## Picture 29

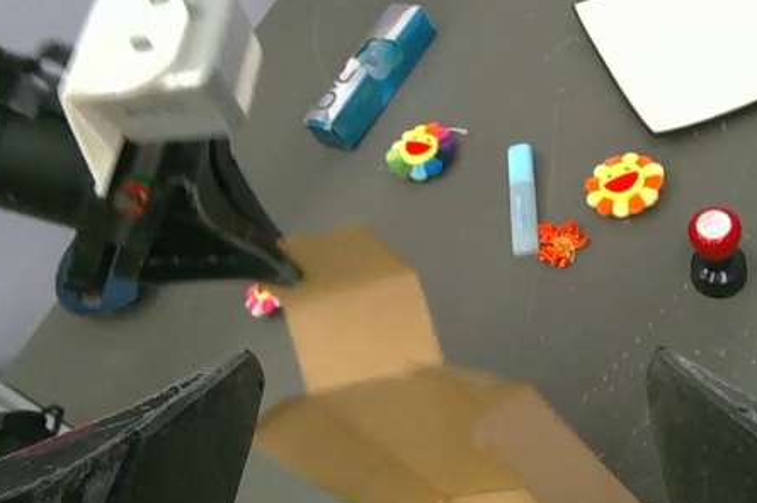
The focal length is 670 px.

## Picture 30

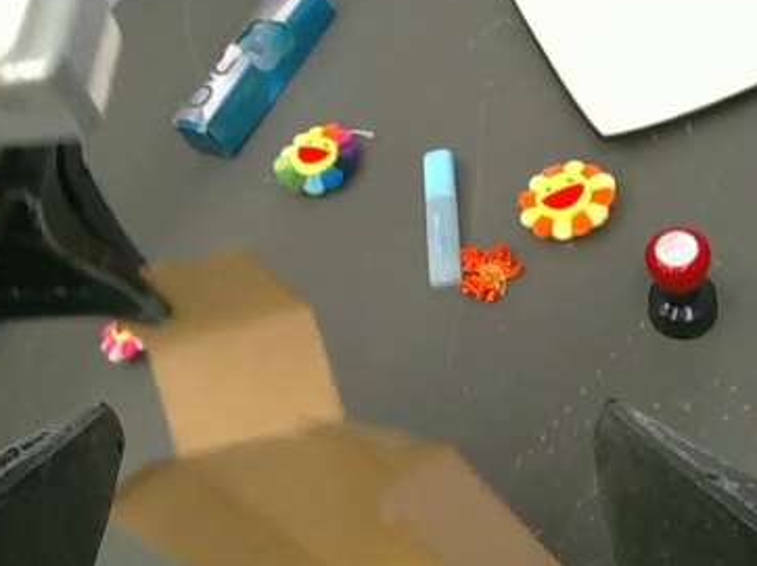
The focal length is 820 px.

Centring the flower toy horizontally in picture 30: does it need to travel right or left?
left
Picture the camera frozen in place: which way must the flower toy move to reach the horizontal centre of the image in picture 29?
left
